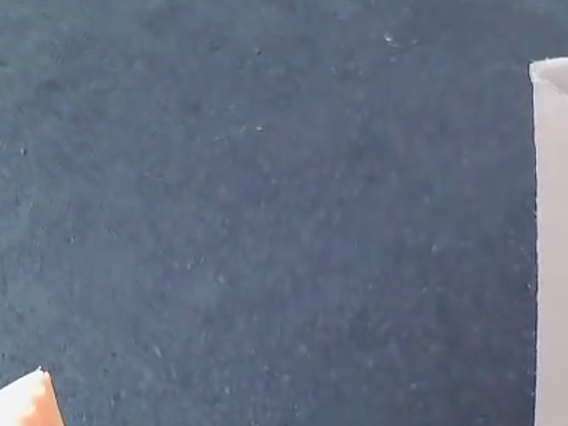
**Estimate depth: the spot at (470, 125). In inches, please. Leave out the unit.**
12.7

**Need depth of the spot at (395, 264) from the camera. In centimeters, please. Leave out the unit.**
29.5

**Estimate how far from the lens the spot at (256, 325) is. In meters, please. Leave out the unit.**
0.283

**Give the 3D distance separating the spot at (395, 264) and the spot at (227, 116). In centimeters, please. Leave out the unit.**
9.3

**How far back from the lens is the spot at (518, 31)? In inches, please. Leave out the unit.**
13.6

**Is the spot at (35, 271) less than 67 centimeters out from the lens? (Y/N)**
Y

